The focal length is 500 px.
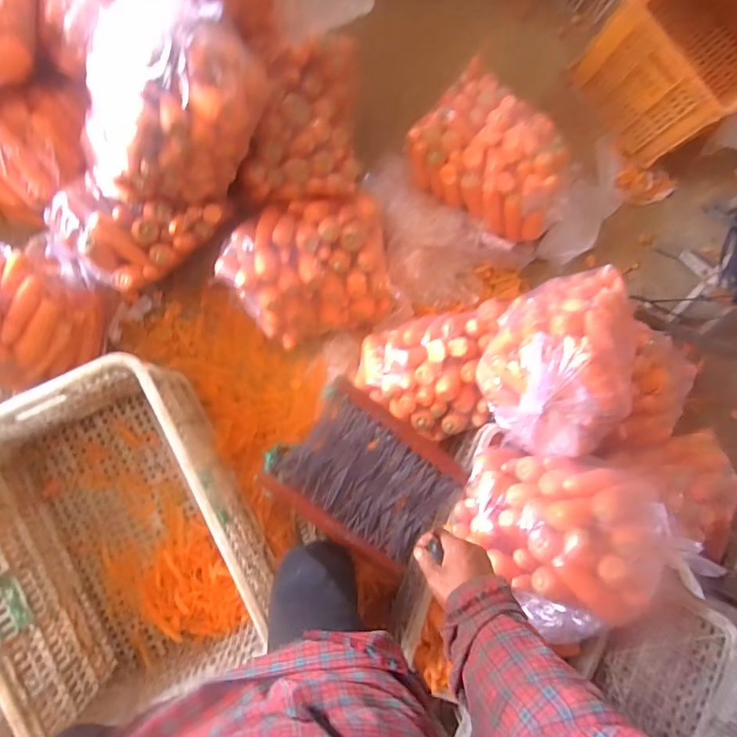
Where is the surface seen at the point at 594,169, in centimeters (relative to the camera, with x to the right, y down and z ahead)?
(62.3, -55.0, 138.0)

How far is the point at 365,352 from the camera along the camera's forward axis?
1.097 meters

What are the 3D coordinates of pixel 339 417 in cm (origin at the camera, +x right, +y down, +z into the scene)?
(-5.3, 8.8, 90.0)

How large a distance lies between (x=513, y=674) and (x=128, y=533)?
972mm

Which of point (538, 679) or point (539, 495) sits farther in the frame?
point (539, 495)

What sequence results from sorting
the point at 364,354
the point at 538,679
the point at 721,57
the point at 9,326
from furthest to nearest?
the point at 721,57, the point at 364,354, the point at 9,326, the point at 538,679

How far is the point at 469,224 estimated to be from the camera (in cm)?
118.6

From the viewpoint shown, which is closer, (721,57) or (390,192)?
(390,192)

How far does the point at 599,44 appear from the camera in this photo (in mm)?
1226

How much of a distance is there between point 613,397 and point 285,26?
92.0 centimetres

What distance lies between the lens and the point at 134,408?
1138 mm

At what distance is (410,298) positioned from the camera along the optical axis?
1179 millimetres

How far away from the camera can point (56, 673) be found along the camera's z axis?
36.55 inches

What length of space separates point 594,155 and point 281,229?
0.900 m

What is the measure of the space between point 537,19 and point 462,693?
1.570 m

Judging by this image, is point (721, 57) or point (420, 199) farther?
point (721, 57)

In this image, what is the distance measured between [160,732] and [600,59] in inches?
61.84

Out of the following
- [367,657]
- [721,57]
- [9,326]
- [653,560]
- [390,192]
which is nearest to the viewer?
[367,657]

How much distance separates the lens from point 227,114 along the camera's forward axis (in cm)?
81.7

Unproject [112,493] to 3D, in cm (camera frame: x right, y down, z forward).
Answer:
(-58.0, 28.2, 113.0)

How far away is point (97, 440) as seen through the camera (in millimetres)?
1126

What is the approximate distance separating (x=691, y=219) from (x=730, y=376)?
46.0 cm

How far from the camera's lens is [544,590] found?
799mm
